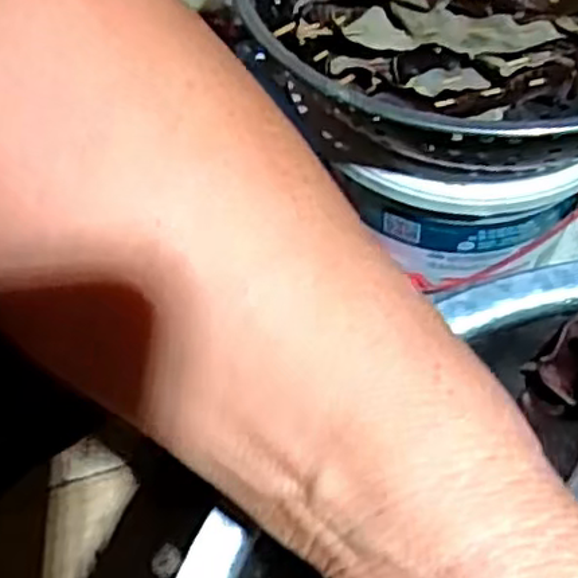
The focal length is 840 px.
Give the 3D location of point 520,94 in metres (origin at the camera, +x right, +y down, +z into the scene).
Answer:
(0.146, -0.122, 0.511)

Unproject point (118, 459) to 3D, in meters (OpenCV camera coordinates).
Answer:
(-0.136, 0.136, 0.707)

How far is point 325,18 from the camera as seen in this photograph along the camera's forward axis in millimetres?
516

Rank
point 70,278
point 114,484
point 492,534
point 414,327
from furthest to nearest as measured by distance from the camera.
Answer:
1. point 114,484
2. point 70,278
3. point 414,327
4. point 492,534

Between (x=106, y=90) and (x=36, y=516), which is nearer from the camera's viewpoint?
(x=106, y=90)

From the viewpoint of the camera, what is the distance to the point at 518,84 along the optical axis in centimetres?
50.3

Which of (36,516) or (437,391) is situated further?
(36,516)

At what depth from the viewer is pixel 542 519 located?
15.7 centimetres

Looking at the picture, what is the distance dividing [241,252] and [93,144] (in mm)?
44

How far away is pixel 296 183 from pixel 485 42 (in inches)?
14.44

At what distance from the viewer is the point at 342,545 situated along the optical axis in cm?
17.6

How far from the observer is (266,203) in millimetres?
190

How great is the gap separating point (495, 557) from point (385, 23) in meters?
0.41

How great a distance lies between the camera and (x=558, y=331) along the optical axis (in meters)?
0.32

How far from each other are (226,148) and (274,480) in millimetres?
75

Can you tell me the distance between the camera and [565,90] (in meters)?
0.52

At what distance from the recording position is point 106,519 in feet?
2.27

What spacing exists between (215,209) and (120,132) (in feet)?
0.10

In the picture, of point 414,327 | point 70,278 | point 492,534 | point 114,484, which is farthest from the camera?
point 114,484

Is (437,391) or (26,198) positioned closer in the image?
(437,391)

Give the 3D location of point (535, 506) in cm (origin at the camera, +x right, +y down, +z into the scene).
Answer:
(4.7, 4.1, 15.9)

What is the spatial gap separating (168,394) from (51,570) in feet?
1.78

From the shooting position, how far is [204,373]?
0.621 ft
